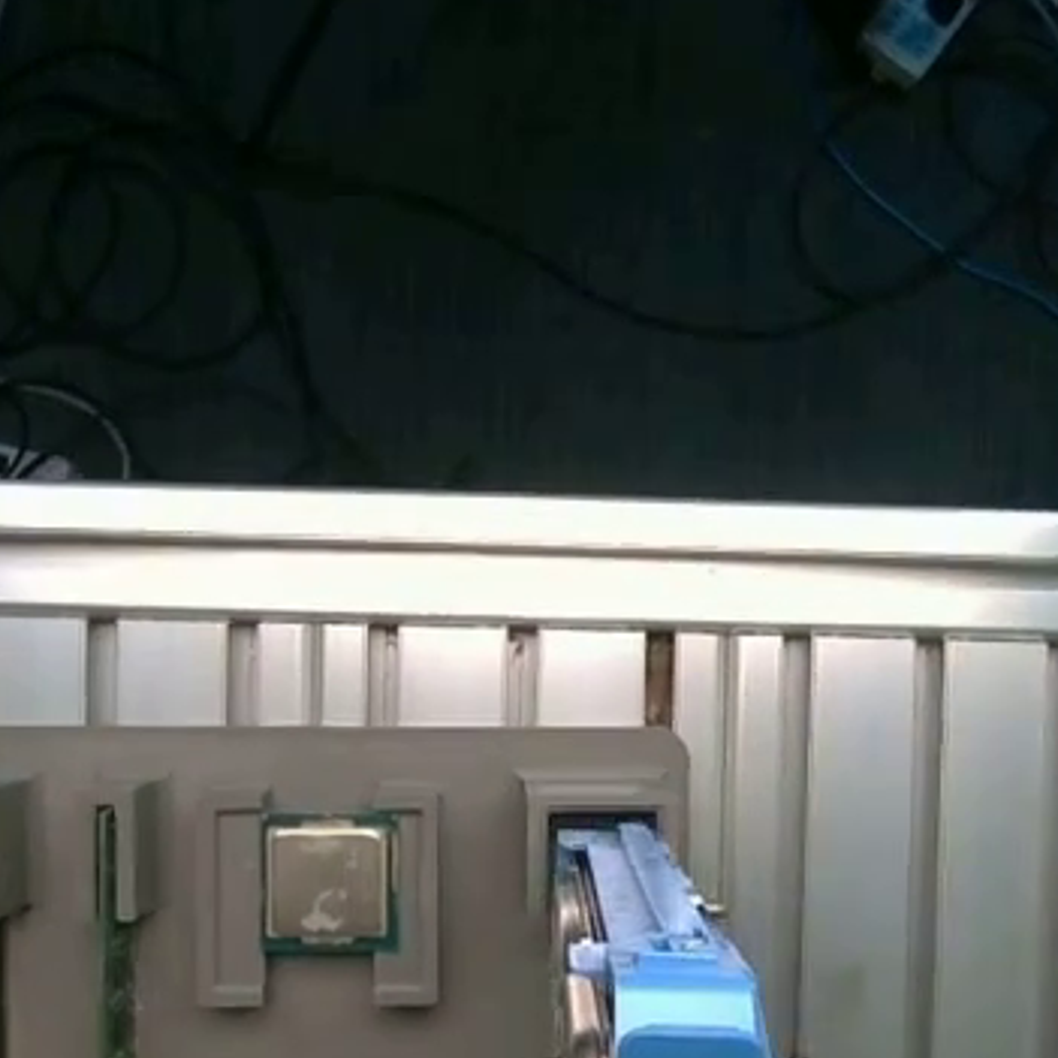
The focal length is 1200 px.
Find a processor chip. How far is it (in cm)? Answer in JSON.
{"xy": [327, 866], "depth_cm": 32.2}
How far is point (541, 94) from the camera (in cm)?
115.6
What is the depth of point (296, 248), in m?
1.149
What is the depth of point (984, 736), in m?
0.353
